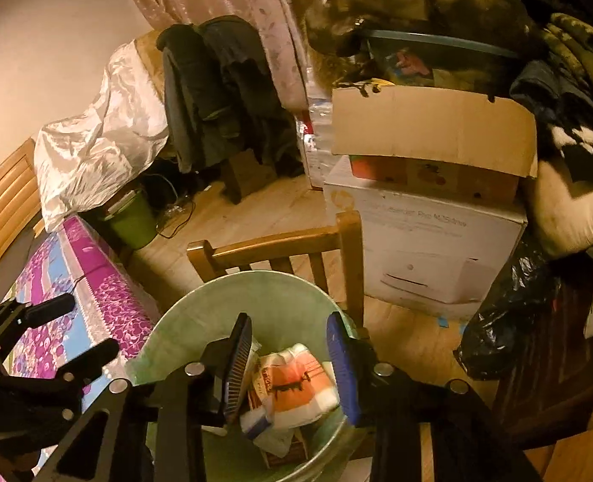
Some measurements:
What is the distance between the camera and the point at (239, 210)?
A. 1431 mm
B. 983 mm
A

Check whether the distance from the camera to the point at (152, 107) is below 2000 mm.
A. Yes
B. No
A

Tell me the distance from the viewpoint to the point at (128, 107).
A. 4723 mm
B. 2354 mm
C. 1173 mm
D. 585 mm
C

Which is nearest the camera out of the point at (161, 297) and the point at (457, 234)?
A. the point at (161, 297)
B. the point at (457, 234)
B

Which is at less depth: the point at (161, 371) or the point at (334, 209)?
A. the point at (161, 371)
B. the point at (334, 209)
A

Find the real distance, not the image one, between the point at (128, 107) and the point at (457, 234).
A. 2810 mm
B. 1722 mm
B

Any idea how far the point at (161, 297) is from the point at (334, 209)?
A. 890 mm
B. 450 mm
A

